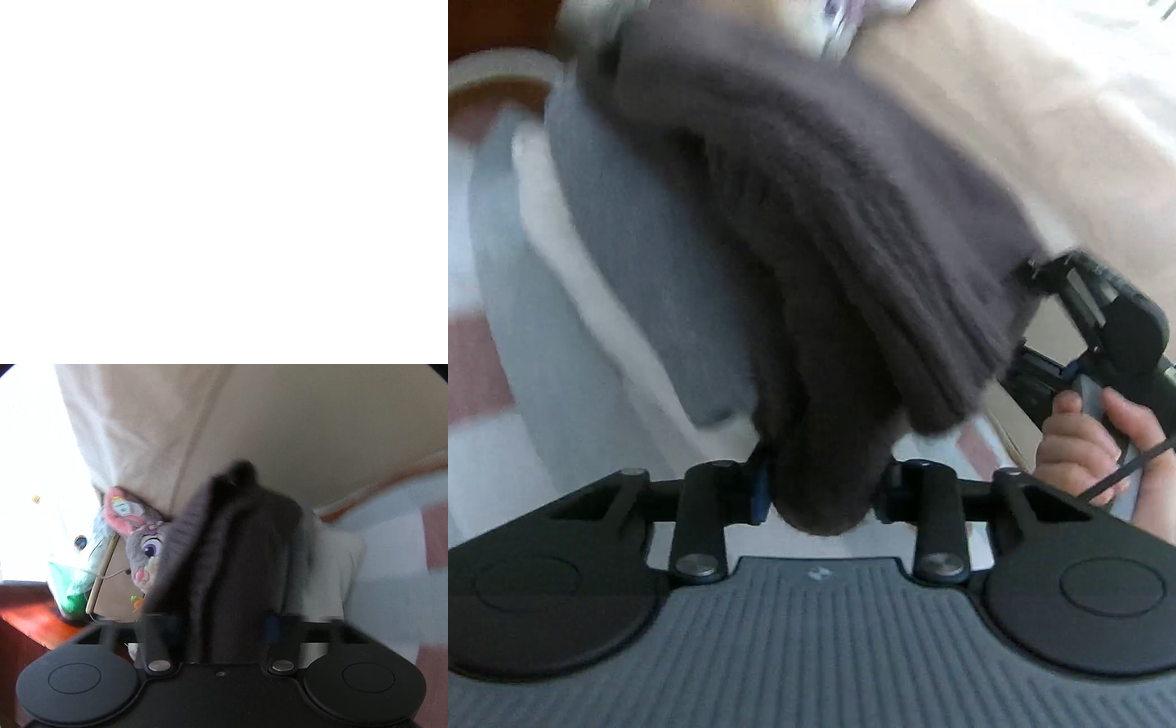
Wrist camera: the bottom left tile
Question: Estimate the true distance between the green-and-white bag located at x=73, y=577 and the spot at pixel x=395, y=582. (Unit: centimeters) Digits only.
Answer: 76.8

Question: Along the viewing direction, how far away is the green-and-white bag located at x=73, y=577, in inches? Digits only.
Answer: 22.0

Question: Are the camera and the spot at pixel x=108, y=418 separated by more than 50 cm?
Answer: no

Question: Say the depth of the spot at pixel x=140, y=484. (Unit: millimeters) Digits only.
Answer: 448

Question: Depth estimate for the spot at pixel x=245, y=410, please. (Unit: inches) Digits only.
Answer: 7.6

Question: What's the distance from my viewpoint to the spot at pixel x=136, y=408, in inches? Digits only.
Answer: 9.2

